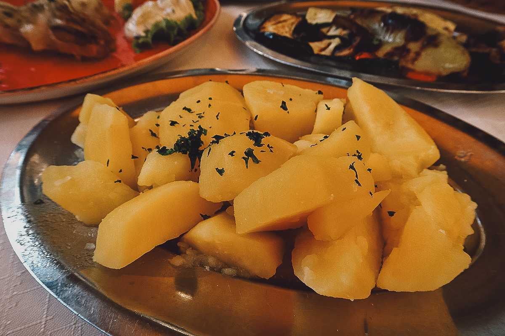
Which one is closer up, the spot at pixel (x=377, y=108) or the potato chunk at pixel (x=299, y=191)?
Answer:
The potato chunk at pixel (x=299, y=191).
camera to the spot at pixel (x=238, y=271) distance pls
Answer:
Approx. 17.6 cm.
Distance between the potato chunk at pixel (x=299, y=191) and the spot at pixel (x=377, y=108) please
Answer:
Approx. 10.3 cm.
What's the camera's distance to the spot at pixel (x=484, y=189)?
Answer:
Approx. 21.8 cm.
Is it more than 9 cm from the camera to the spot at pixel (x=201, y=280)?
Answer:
Yep.
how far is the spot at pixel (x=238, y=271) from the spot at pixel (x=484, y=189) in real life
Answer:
Approx. 15.6 cm.
